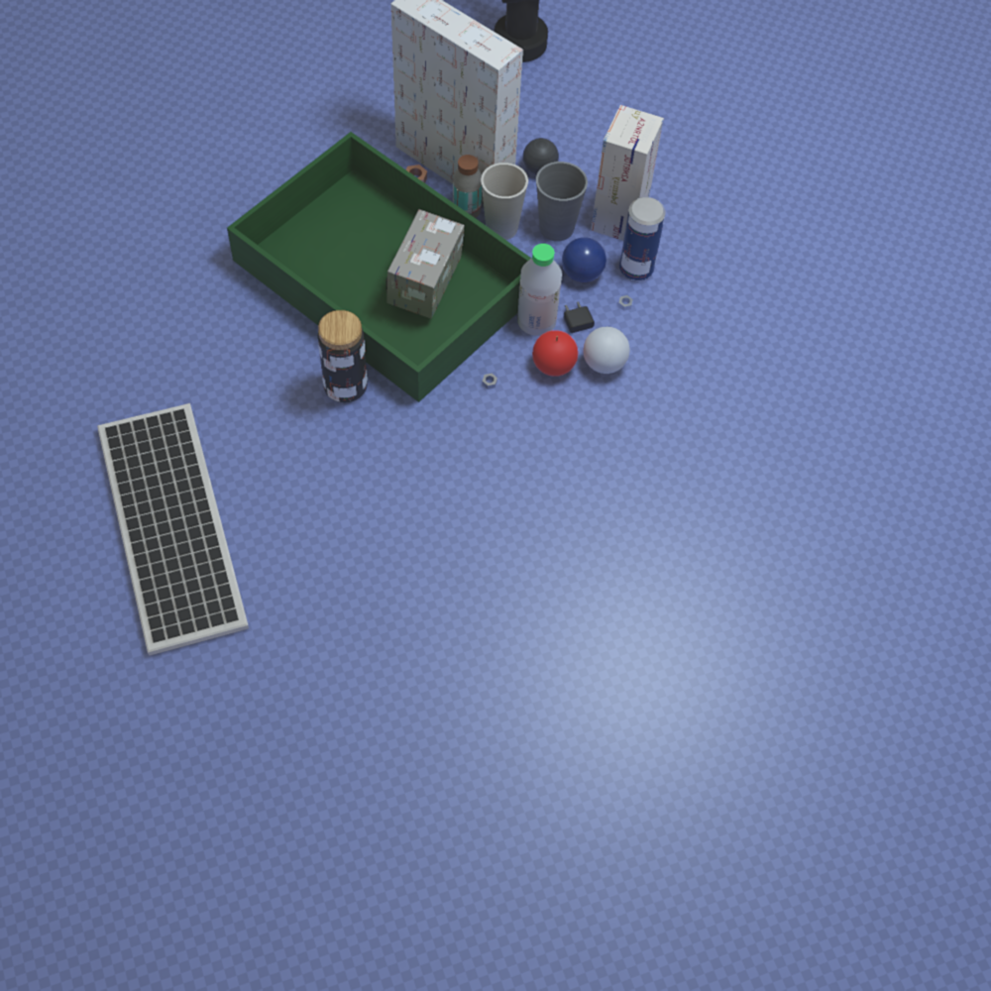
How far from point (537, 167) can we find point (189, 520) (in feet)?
2.579

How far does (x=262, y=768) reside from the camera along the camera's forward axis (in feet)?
5.864

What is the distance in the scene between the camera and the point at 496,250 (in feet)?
7.039

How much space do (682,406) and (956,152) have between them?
694 mm

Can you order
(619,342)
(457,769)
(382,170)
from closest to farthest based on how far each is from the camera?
(457,769), (619,342), (382,170)

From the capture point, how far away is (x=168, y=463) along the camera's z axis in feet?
6.502

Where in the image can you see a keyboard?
(171, 529)

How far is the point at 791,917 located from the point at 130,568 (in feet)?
3.086

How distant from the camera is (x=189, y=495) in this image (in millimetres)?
1957

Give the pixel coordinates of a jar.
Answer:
(342, 356)

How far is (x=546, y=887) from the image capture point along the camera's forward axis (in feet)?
5.662

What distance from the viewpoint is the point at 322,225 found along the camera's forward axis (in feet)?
7.280

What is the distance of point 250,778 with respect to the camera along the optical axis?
1.780 meters

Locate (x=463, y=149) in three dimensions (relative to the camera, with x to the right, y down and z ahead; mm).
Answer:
(-49, -522, 2187)

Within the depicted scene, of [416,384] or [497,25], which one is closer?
[416,384]

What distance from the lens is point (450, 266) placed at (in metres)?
2.113

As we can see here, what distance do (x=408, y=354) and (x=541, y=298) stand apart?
21.0 cm

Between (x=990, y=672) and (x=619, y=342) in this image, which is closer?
(x=990, y=672)

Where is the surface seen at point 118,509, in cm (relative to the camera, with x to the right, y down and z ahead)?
(-50.6, 1.9, 194.6)
